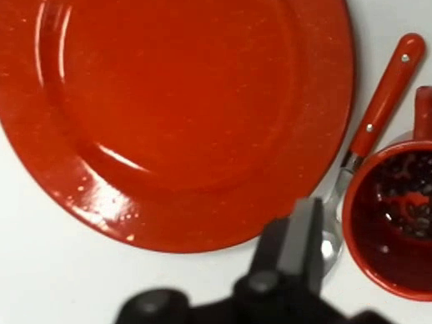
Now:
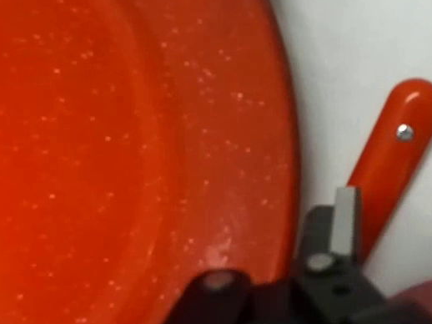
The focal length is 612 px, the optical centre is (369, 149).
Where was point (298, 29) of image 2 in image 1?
[359, 8]
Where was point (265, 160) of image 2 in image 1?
[341, 68]
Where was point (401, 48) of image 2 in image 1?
[407, 18]
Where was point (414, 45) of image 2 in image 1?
[413, 16]
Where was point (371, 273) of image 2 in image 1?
[391, 128]
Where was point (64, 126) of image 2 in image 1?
[252, 53]
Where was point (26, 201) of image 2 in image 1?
[234, 87]
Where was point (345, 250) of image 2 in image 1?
on the gripper
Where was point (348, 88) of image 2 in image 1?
[381, 37]
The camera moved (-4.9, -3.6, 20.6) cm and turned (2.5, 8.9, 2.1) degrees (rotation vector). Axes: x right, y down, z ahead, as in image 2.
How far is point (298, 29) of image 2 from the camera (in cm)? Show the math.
In image 1: (359, 8)
Lens distortion: small
With the camera's turn undone = (359, 8) rotated by (-2.5, -8.9, -2.1) degrees = (259, 36)
Shift in x = 259 − 298 = -39 px
Pixels from centre = 259 − 369 = -110 px
Depth = (focal length × move right − pixels from centre × move ahead) / shift = (612 × (-4.9) − (-110) × 20.6) / (-39) = (-2998.8 − (-2266)) / (-39) = -732.8 / (-39) = 18.8 cm
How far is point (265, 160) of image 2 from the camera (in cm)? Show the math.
In image 1: (341, 68)
Lens distortion: small
With the camera's turn undone = (341, 68) rotated by (-2.5, -8.9, -2.1) degrees = (242, 97)
Shift in y = 97 − 160 = -63 px
Pixels from centre = 97 − 149 = -52 px
Depth = (focal length × move down − pixels from centre × move ahead) / shift = (612 × (-3.6) − (-52) × 20.6) / (-63) = (-2203.2 − (-1071.2)) / (-63) = -1132 / (-63) = 18.0 cm
